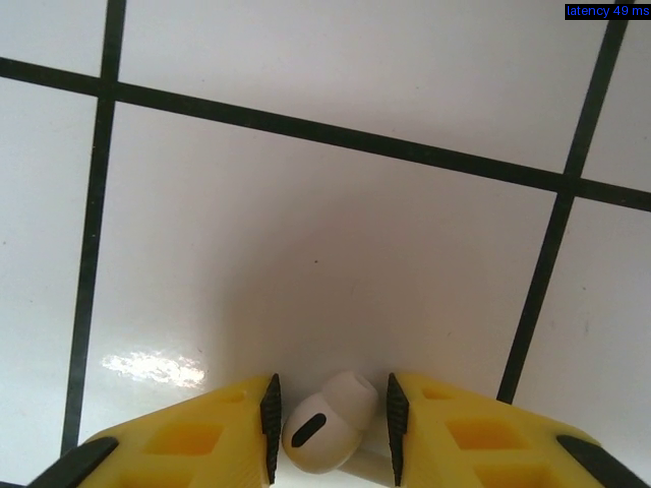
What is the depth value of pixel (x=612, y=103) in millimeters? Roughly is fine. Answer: approximately 82mm
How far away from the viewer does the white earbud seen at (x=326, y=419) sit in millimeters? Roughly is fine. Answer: approximately 87mm
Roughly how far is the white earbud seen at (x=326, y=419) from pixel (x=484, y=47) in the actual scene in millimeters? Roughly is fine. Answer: approximately 85mm
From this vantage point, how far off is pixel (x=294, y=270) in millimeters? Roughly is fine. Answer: approximately 90mm
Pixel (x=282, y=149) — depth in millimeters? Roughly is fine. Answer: approximately 85mm
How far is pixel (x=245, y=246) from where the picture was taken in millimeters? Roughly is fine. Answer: approximately 89mm
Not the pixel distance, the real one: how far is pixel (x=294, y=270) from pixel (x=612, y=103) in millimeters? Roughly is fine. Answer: approximately 75mm
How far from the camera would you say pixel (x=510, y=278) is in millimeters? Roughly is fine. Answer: approximately 89mm
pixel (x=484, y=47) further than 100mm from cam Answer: no
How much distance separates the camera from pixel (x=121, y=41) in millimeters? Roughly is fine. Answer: approximately 82mm
